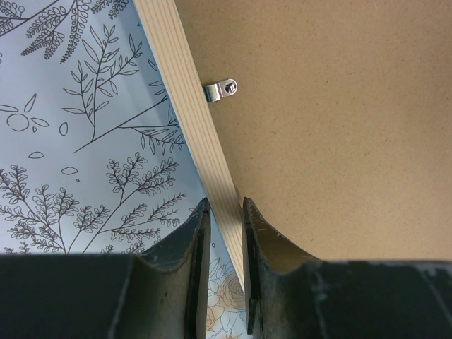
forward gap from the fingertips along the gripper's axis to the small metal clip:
0.029 m
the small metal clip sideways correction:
0.004 m to the left
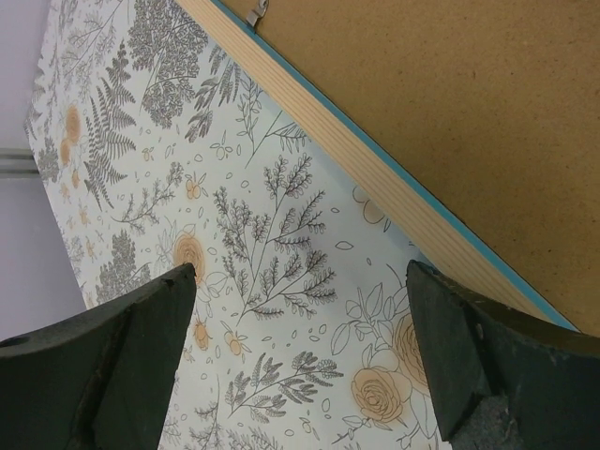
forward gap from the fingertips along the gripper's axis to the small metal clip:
0.119 m
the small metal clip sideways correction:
0.022 m to the left
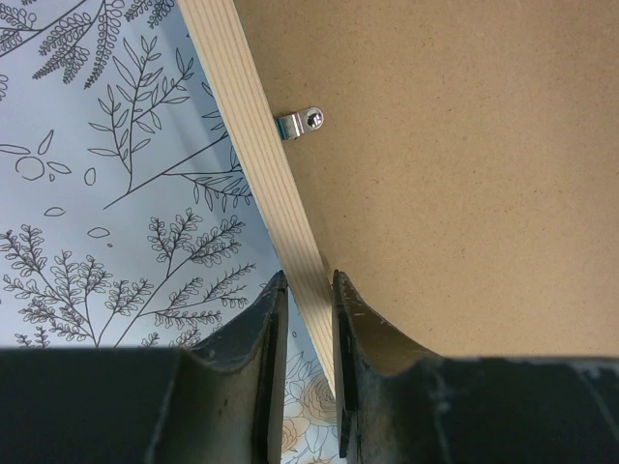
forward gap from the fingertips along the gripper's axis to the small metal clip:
0.032 m
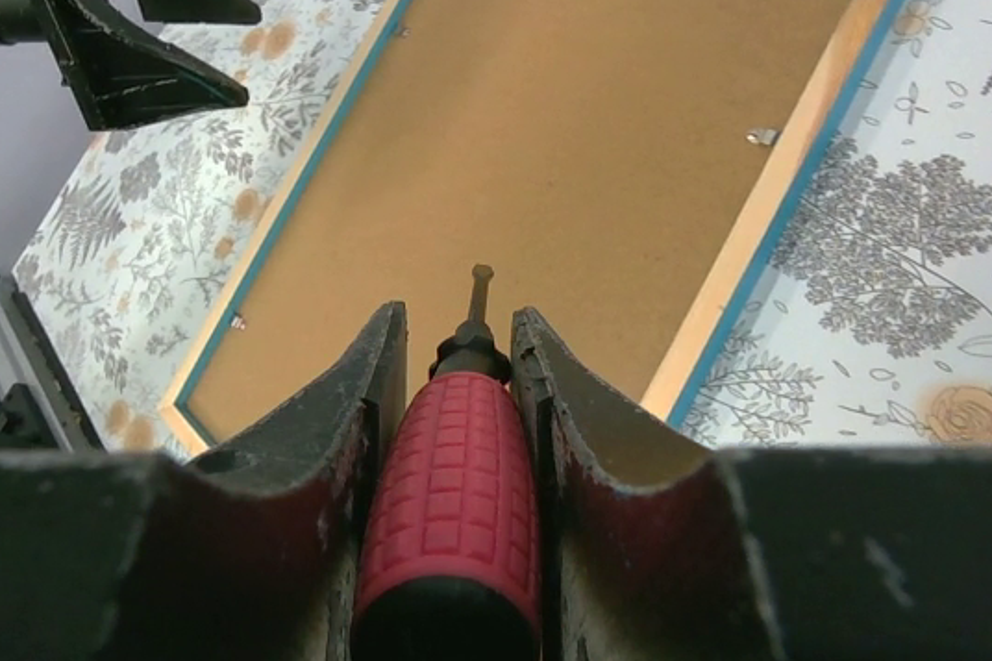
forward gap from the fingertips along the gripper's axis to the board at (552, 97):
0.257 m
